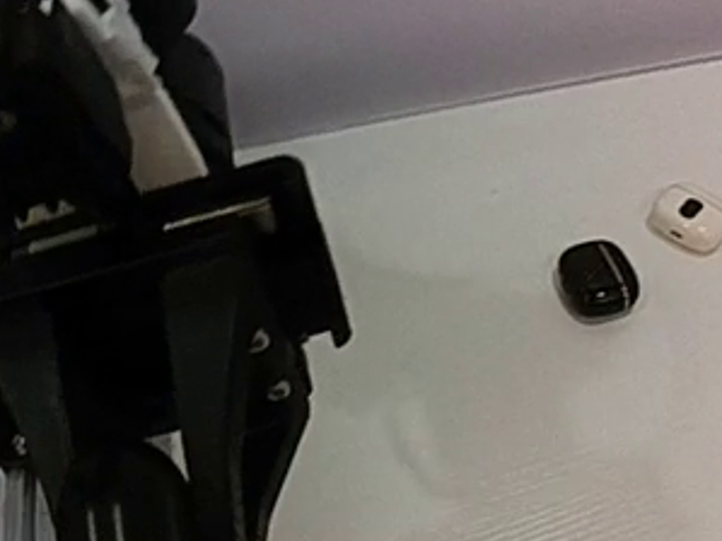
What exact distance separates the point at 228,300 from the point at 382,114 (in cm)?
56.6

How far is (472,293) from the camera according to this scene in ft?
1.701

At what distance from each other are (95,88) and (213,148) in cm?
10.0

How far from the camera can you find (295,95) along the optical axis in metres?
0.690

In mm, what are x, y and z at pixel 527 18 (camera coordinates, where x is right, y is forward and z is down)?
(146, 684, -217)

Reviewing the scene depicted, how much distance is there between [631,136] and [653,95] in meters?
0.060

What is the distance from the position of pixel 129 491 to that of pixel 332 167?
1.590 ft

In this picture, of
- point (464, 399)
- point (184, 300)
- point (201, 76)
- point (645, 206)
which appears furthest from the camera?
point (645, 206)

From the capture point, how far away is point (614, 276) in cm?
49.0

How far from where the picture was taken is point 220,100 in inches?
11.01

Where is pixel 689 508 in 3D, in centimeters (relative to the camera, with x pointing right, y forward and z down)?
(17.4, 40.3, 12.8)

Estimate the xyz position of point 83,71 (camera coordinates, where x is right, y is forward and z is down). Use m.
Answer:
(-0.051, 0.142, -0.036)

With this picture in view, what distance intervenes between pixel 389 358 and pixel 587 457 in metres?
0.131

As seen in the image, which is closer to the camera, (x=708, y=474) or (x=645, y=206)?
(x=708, y=474)

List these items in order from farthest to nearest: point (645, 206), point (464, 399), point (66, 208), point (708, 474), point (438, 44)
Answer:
1. point (438, 44)
2. point (645, 206)
3. point (464, 399)
4. point (708, 474)
5. point (66, 208)

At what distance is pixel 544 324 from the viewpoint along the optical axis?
1.625 feet

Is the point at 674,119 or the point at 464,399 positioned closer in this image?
the point at 464,399

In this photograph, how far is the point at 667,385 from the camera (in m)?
0.455

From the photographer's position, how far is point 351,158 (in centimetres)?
61.6

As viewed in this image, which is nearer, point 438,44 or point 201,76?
point 201,76

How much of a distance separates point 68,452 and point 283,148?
0.494 meters

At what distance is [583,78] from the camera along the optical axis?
29.26 inches

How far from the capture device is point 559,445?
0.438m
